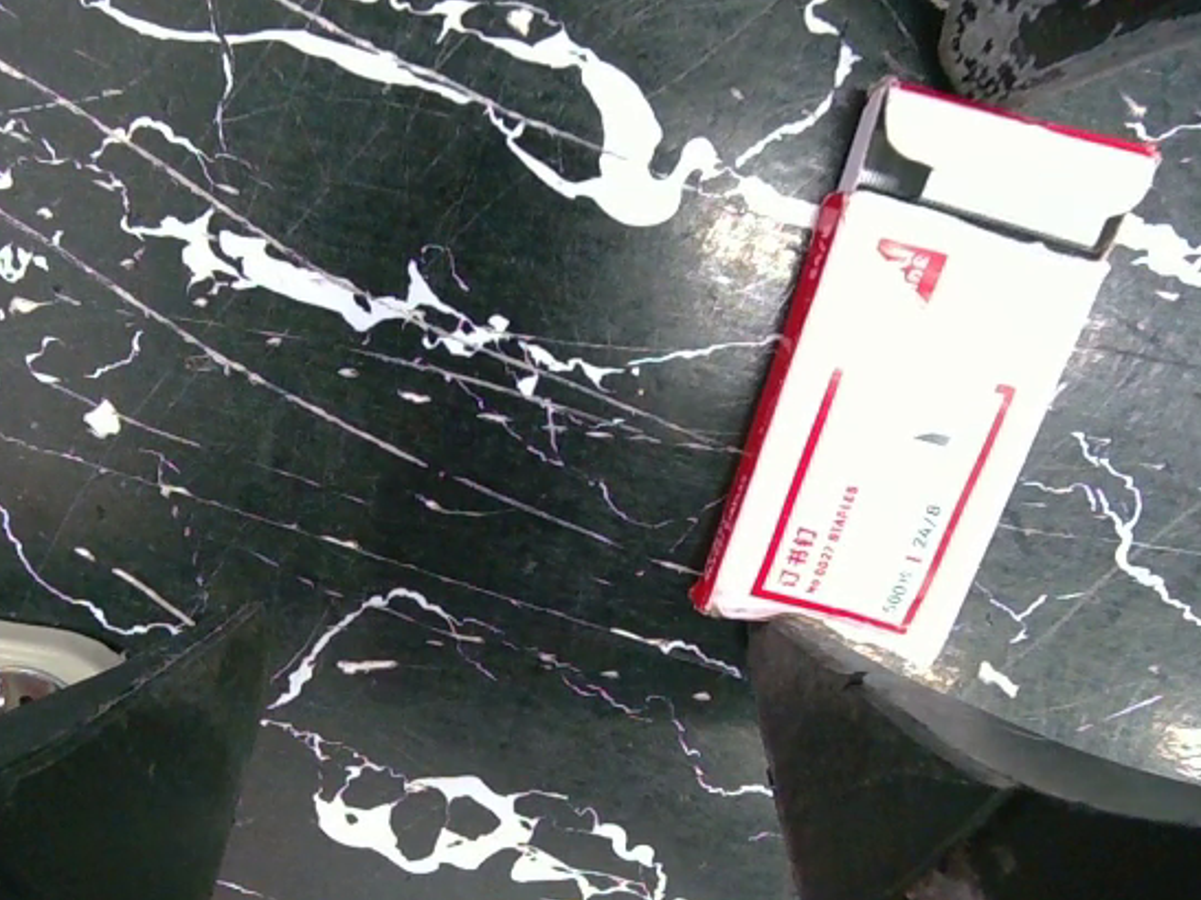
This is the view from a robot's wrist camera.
For my lab report, what is the width of the box, in cm? Digits only.
4.0

how big is the box lengthwise
Give it in cm. Digits only.
7.7

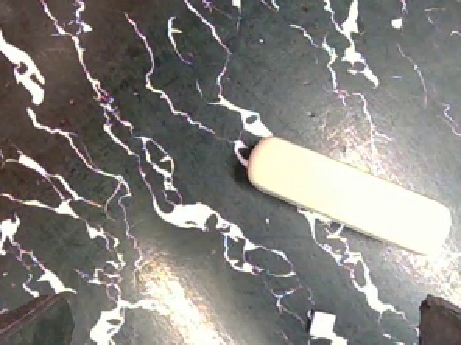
For my lab report, what is the width of the cream oblong plastic bar at (373,205), in cm? Digits only.
2.7

how big is the cream oblong plastic bar at (373,205) lengthwise
Give it in cm. Digits only.
10.3

